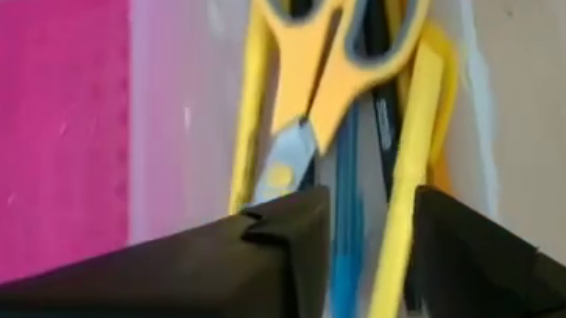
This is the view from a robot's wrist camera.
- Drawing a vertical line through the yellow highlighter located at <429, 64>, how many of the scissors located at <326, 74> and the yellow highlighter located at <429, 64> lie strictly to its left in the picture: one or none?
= one
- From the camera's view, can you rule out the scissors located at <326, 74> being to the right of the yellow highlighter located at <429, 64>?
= yes
